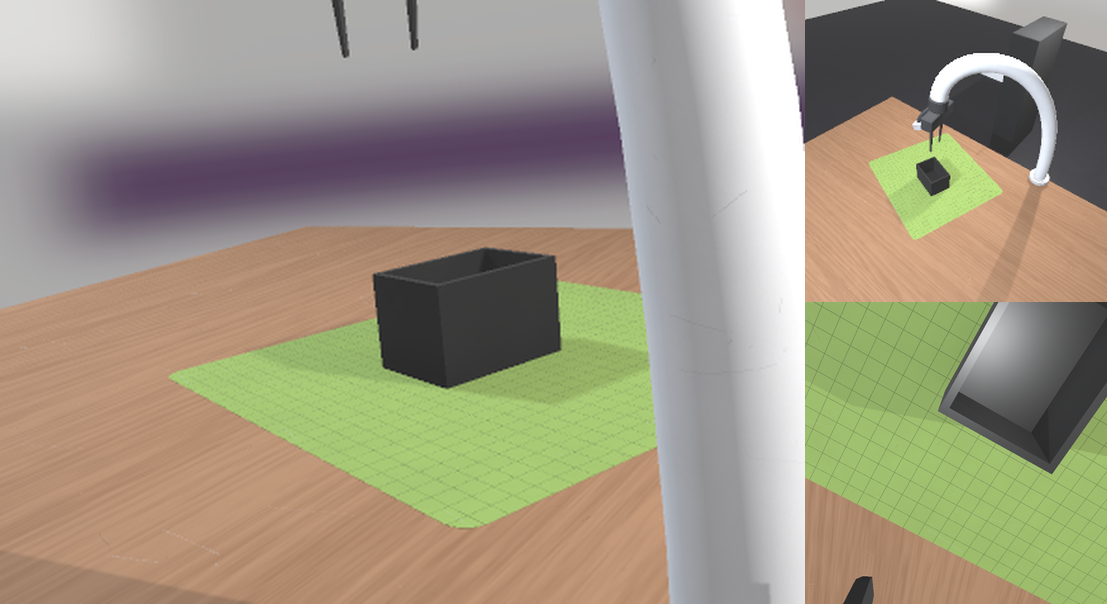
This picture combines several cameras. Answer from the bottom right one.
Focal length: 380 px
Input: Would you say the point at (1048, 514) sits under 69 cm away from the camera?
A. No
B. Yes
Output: B.
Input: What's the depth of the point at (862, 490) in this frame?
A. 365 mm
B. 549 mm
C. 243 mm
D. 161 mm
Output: A.
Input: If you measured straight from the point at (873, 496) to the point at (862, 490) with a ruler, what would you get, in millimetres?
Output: 12 mm.
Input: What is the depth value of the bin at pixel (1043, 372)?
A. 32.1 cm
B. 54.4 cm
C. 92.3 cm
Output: A.
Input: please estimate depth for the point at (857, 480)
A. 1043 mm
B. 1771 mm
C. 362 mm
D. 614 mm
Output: C.
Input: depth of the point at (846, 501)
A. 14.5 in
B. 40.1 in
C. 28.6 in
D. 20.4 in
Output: A.
